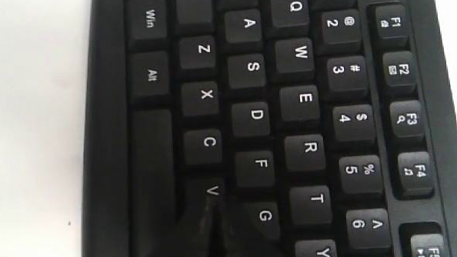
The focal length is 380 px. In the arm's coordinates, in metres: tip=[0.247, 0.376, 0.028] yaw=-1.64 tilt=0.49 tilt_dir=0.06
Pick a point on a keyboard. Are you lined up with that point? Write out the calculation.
Keyboard: pixel (285, 89)
Where the gripper would land: (217, 234)
Error right in the picture ≈ 0.025 m
Error up in the picture ≈ 0.055 m
Picture right, in the arm's axes = (cos(yaw), sin(yaw)) = (cos(-1.64), sin(-1.64)) = (-0.069, -0.998)
Picture up, in the arm's axes = (-sin(yaw), cos(yaw)) = (0.998, -0.069)
Move = error right × picture right + error up × picture up = 0.025 × (-0.069, -0.998) + 0.055 × (0.998, -0.069) = (0.053, -0.029) m
Goal = tip + move = (0.247, 0.376) + (0.053, -0.029) = (0.300, 0.347) m
Distance to move = √(0.053² + (-0.029)²) = 0.060 m
Lined up (within 0.02 m)? 0.060 ≥ 0.02, so no
